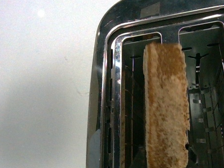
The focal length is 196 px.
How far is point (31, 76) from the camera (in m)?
0.46
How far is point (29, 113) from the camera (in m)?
0.43
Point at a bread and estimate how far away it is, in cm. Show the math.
Pixel: (164, 99)
Opposite edges: (144, 132), (186, 132)
Span in the image = 186 - 144 = 42 px
Actual span: about 1.7 cm
Depth = focal length * actual span / span in the image = 196 * 1.7 / 42 = 7.9 cm
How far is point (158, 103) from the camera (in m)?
0.08
